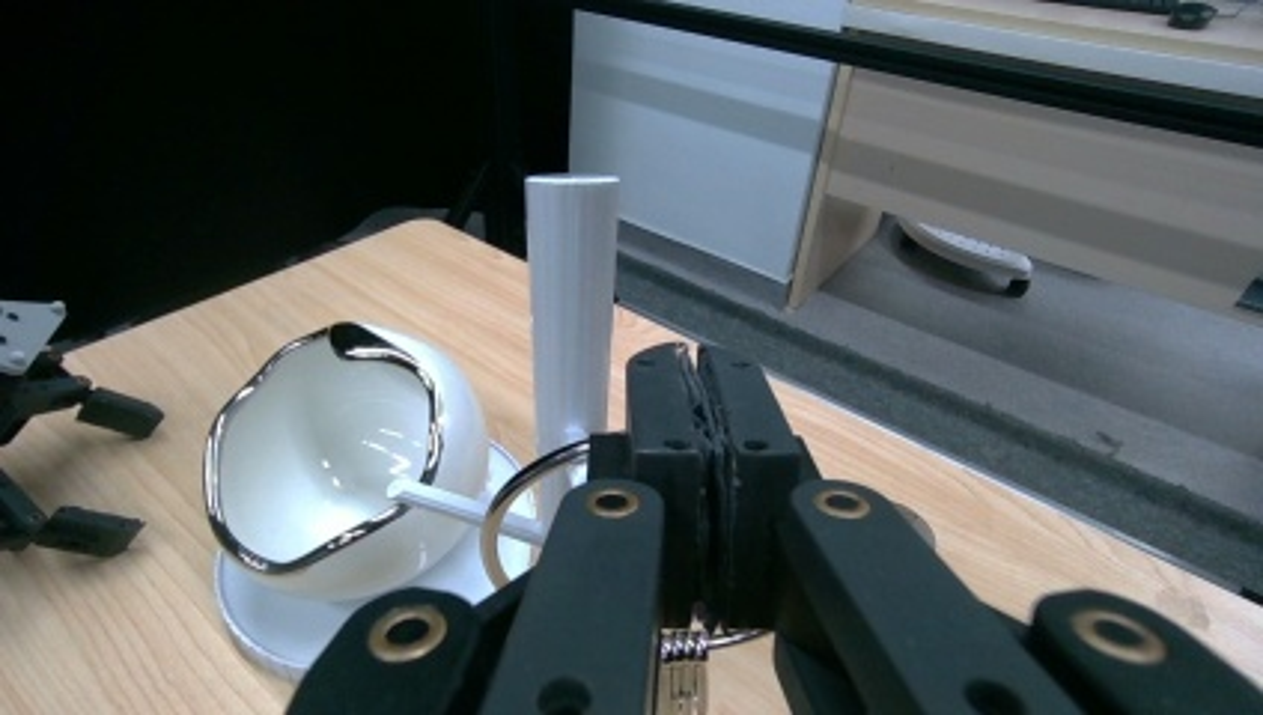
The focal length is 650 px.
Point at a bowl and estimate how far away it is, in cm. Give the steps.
Position in the image: (352, 415)
Opposite edges: (256, 374), (440, 557)
Apparent size = √((440 - 256)² + (557 - 374)²) = 260 px
True size ≈ 13.5 cm
Depth = focal length × true size / apparent size = 650 × 13.5 / 260 = 33.8 cm
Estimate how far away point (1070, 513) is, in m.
1.194
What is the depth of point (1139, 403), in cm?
145.2
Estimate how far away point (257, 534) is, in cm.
30.5
